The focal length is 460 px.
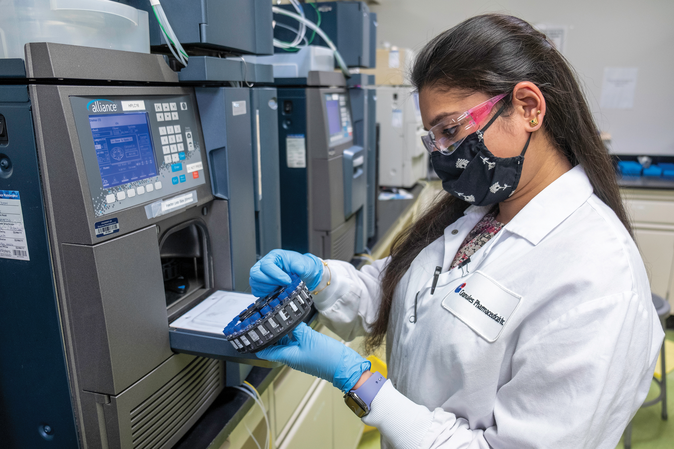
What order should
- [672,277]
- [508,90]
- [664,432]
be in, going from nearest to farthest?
1. [508,90]
2. [664,432]
3. [672,277]

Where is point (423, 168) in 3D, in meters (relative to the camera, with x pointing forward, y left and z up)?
(3.41, -0.64, 0.41)

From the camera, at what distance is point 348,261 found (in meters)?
1.82

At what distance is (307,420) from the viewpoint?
150 centimetres

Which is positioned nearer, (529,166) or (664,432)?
(529,166)

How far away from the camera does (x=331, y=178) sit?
1.50 meters

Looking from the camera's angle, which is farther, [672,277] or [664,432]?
[672,277]

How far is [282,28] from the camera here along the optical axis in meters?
1.66

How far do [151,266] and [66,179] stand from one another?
199 mm

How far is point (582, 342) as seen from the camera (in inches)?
27.8

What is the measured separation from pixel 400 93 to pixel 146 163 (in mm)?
2285

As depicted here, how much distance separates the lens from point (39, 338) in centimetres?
72

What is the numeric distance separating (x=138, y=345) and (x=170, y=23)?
61 centimetres

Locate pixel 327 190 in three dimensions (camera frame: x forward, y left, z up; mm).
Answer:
(1495, 29, 109)

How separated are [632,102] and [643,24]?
568mm

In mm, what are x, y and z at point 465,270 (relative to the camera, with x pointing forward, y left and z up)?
(919, -255, -91)

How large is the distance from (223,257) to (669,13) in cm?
398

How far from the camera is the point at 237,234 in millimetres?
1021

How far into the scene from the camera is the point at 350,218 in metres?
1.79

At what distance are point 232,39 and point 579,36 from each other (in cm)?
352

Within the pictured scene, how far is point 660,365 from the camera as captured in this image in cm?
275

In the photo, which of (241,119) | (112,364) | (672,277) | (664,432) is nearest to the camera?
(112,364)

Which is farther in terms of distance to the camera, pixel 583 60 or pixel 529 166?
pixel 583 60
